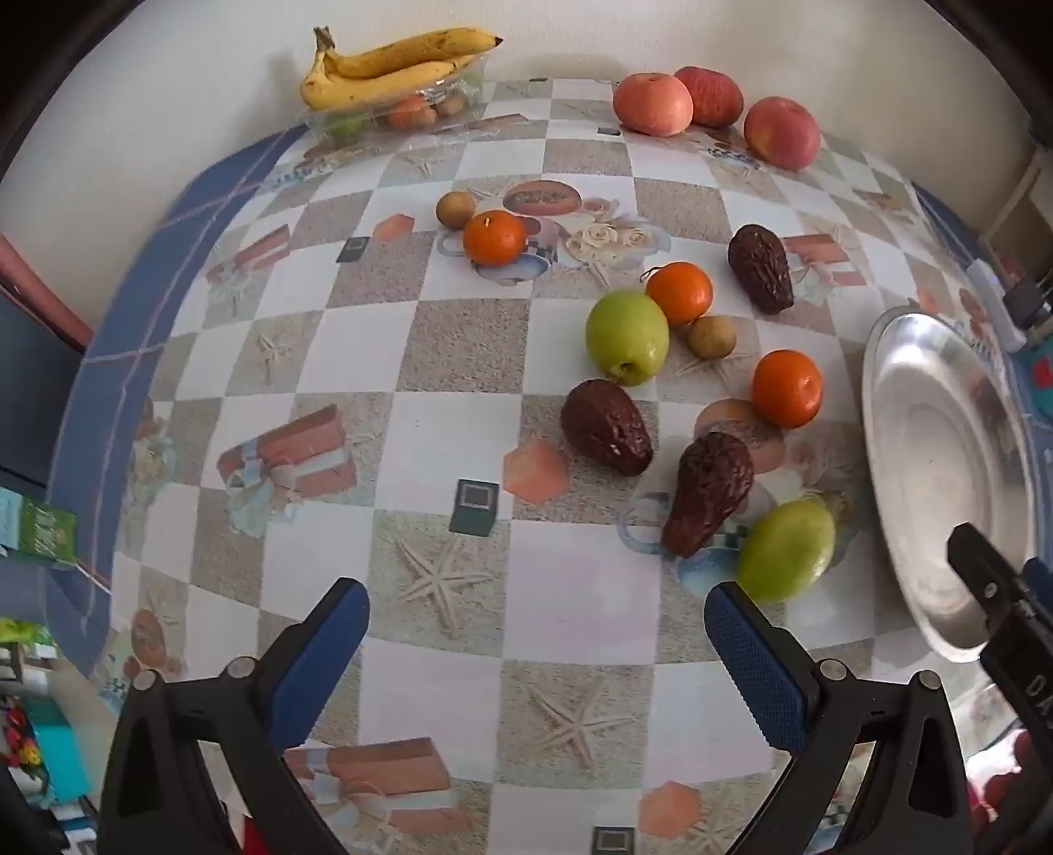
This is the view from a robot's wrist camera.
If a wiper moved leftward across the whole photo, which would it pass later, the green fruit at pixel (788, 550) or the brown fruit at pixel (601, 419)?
The brown fruit.
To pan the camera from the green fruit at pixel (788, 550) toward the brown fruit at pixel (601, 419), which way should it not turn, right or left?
Right.
